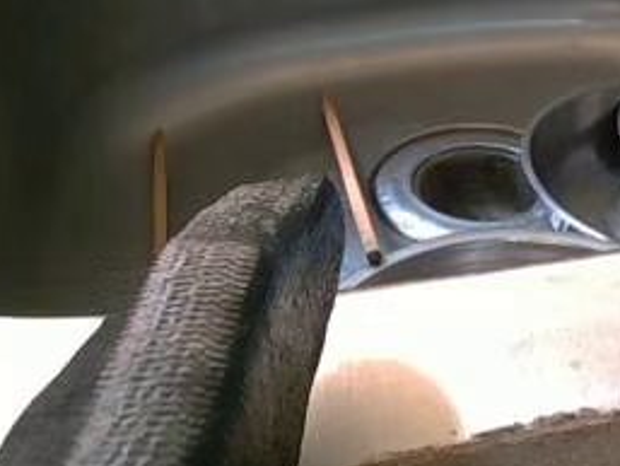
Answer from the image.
> Range to point (609, 245)? Measure in inches.
17.1
> Range to point (201, 63)? Measure in inches.
21.0
> Range to point (194, 447)? Measure in inches.
2.5
> Range to point (611, 223)? Measure in inches.
17.6
